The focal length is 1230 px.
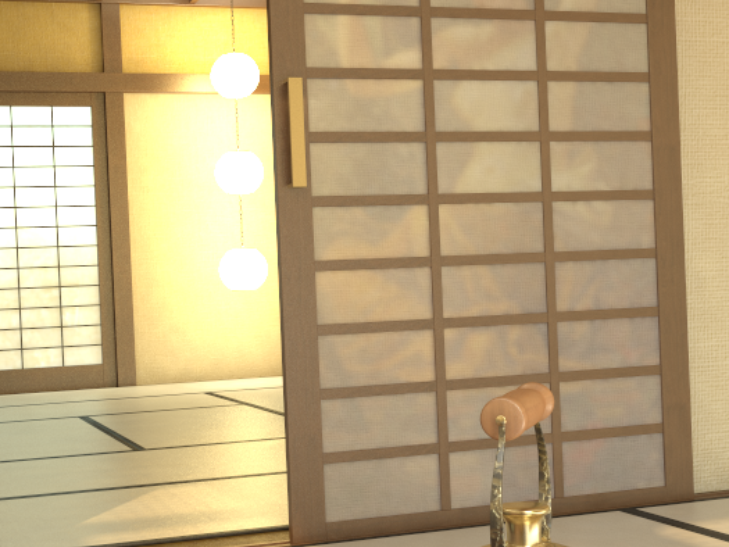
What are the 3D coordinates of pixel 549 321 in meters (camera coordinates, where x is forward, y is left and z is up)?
(3.72, -0.55, -0.14)

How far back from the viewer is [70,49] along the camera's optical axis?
9.14 meters

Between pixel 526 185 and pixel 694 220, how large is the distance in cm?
68

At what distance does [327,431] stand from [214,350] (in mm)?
6146

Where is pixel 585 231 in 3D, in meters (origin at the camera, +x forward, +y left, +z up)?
(3.78, -0.67, 0.13)

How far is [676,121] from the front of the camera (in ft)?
12.8

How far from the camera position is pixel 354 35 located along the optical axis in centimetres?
351

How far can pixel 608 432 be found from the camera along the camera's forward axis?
12.4 feet

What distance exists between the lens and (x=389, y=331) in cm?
352

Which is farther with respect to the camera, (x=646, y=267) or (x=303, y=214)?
(x=646, y=267)

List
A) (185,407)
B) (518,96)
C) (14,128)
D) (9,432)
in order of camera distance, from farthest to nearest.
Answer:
(14,128) → (185,407) → (9,432) → (518,96)

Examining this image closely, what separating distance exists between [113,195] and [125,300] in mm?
800

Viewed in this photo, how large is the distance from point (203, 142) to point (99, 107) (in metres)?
0.84

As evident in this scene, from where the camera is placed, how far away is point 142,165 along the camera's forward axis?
367 inches

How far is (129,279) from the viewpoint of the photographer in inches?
363

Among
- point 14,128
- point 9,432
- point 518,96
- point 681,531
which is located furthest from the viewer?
point 14,128

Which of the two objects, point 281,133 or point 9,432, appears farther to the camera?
point 9,432

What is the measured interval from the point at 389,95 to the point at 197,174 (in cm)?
611

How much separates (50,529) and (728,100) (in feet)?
8.39

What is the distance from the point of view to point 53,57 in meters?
9.09

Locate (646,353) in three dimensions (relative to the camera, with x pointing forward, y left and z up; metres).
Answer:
(3.85, -0.87, -0.25)

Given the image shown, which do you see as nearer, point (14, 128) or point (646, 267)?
point (646, 267)

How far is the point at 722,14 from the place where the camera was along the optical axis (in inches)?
161
